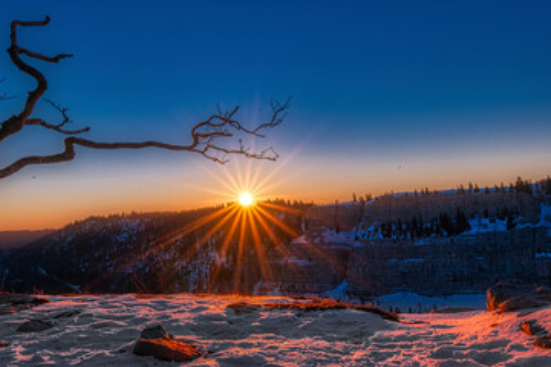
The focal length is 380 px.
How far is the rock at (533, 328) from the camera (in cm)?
442.8
